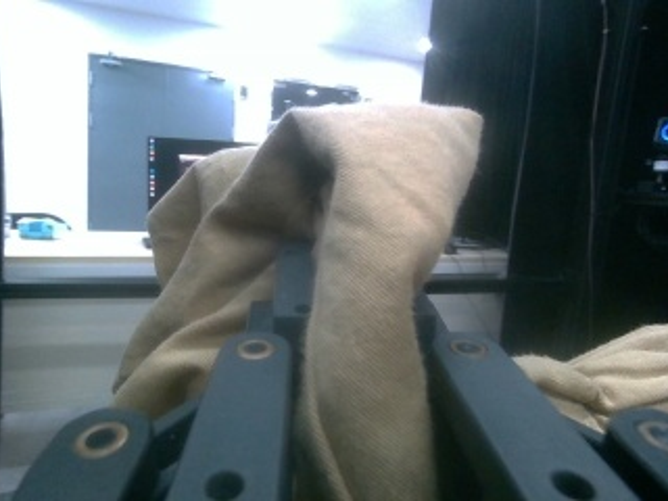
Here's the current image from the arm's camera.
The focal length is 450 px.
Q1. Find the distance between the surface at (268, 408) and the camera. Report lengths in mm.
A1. ~60 mm

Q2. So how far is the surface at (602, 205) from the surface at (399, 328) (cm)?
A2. ~165.4 cm

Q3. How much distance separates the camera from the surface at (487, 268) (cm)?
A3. ~184.6 cm

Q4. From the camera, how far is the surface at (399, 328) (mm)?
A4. ~72 mm

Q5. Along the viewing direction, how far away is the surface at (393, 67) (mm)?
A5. ~4750 mm

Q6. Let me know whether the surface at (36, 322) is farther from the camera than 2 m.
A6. No

